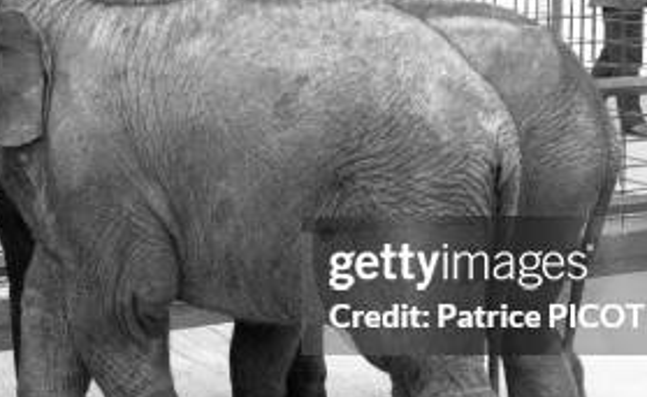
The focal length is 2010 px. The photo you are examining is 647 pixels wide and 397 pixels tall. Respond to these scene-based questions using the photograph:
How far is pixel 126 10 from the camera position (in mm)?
5005

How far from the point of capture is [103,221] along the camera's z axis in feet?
15.9

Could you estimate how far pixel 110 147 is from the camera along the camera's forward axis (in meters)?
4.83

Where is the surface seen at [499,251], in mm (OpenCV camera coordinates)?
(421, 127, 4855)

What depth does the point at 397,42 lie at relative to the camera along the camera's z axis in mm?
4693

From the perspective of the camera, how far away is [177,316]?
7122 mm

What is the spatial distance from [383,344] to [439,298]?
0.17 meters

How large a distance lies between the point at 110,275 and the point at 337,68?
0.77 metres

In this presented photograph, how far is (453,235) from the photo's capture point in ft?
15.2

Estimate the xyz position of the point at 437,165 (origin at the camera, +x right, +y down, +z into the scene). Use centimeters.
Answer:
(26, -7, 461)

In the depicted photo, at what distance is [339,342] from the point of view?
22.1 feet

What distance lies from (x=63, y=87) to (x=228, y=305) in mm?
672

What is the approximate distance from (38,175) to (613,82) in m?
2.99

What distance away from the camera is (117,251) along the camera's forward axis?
192 inches

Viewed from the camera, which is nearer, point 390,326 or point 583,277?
point 390,326

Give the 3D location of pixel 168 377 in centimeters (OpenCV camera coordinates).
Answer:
(-39, 45, 505)

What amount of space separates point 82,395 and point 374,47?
1249mm

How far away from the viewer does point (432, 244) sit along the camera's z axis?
15.2ft

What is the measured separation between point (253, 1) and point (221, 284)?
69cm
